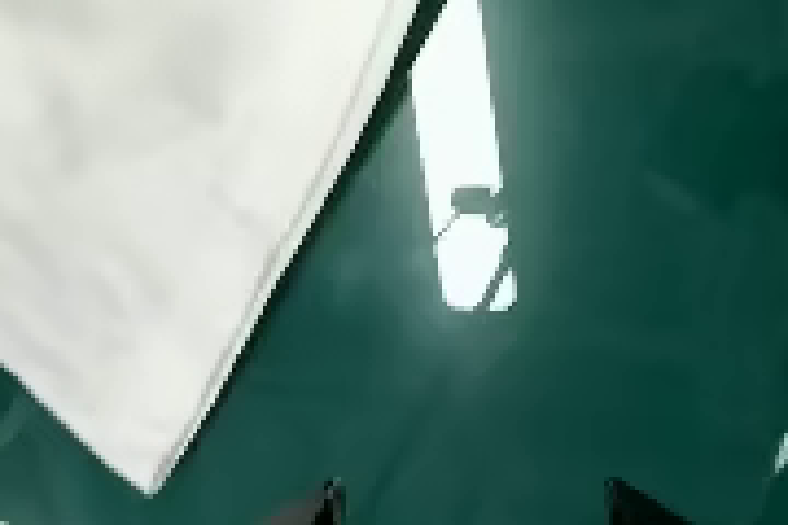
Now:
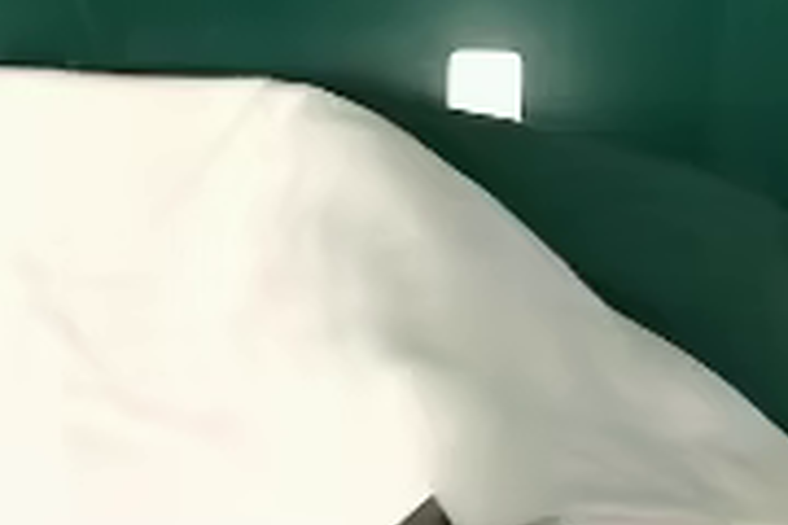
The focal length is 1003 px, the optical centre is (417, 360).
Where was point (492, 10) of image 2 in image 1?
out of view
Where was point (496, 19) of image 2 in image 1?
out of view
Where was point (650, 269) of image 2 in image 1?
out of view
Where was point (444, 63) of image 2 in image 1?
out of view
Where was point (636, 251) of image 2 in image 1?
out of view
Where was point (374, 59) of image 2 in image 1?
out of view
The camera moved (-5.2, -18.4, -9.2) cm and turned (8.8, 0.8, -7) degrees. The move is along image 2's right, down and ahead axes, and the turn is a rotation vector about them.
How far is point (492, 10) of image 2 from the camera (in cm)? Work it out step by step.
Same point in image 1: out of view, so can't triangulate
Depth by eye ≈ 27.6 cm
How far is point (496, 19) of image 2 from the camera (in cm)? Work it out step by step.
Same point in image 1: out of view, so can't triangulate
Depth by eye ≈ 27.6 cm
